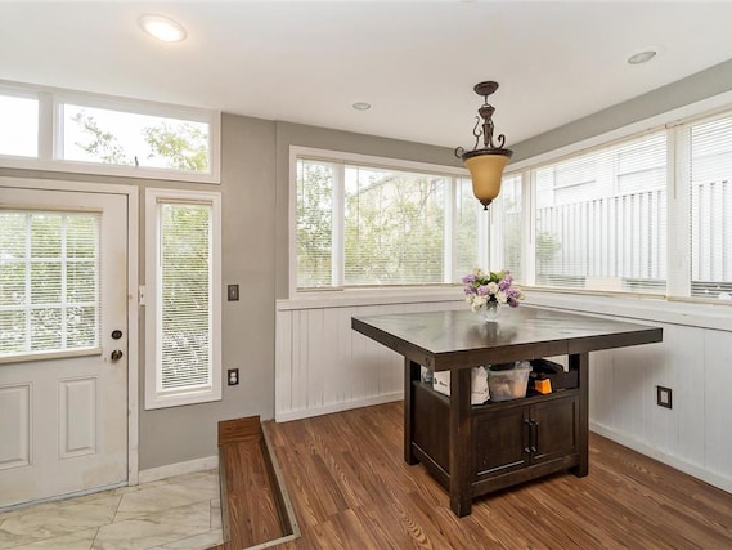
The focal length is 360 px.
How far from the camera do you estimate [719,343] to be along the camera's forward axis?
211cm

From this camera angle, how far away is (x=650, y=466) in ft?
7.57

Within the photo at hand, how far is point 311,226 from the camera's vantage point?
3229 millimetres

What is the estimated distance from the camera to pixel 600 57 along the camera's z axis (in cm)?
206

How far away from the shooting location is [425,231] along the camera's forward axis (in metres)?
3.75

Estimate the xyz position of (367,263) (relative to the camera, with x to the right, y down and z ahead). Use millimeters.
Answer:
(16, -110, 3472)

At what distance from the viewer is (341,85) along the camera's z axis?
2.45 meters

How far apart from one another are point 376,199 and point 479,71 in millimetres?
1488

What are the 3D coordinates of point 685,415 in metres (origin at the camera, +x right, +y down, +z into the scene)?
(2.03, 0.89, 2.26)

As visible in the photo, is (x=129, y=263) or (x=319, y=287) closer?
(x=129, y=263)

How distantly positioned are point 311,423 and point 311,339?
0.68 m

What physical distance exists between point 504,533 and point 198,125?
11.0ft

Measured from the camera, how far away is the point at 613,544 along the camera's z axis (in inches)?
65.2

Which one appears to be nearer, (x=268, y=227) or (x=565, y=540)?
(x=565, y=540)

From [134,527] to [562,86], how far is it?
158 inches

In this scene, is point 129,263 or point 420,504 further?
point 129,263

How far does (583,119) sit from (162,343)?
12.4 ft

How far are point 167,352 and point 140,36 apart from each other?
207cm

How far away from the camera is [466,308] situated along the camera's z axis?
3.68m

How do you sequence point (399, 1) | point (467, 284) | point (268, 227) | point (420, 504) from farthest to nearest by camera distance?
1. point (268, 227)
2. point (467, 284)
3. point (420, 504)
4. point (399, 1)

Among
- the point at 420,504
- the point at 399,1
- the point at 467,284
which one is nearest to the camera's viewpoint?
the point at 399,1

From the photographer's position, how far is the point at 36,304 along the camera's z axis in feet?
8.28

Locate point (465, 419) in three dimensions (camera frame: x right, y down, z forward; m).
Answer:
(0.51, 0.73, 1.85)
